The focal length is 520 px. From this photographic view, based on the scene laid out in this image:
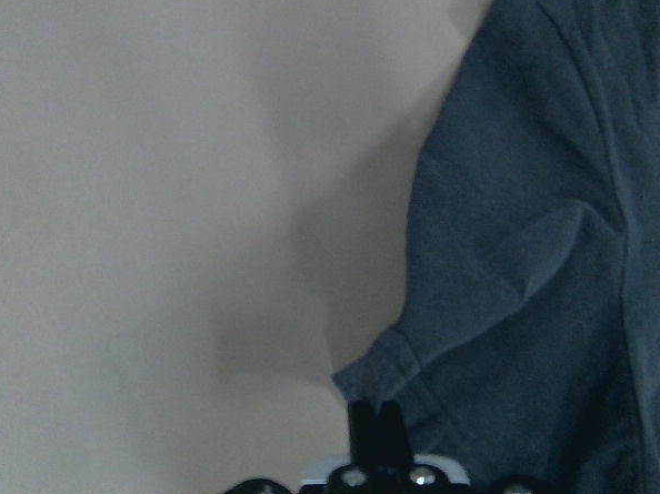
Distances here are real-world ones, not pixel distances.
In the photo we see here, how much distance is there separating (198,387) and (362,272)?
71mm

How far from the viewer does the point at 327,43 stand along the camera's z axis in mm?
205

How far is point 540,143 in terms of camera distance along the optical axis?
0.216 meters

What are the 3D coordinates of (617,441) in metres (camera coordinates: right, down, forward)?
(0.113, 0.076, 0.202)

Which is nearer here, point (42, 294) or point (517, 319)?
point (42, 294)

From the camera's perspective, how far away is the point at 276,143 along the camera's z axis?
196 mm

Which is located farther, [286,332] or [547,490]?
[286,332]

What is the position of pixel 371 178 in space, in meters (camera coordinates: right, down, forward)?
(0.016, -0.027, 0.201)

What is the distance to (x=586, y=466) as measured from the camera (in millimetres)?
199

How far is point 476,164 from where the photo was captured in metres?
0.208

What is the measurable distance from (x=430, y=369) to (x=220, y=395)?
7.6 cm

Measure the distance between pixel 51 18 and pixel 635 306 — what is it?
0.250 meters

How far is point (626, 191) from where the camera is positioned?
216 mm

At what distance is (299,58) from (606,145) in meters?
0.133

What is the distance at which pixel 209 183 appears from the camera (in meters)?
0.189

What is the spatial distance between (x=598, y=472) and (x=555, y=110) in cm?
14.6

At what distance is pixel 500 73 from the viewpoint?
21.8 cm

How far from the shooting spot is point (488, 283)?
198 millimetres

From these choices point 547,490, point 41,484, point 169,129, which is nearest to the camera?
point 547,490

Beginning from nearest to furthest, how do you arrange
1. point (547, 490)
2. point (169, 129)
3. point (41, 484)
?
1. point (547, 490)
2. point (41, 484)
3. point (169, 129)

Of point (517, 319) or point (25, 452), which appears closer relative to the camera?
point (25, 452)

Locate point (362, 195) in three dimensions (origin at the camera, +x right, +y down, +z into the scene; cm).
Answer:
(1.3, -2.0, 19.9)

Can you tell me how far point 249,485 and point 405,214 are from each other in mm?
121
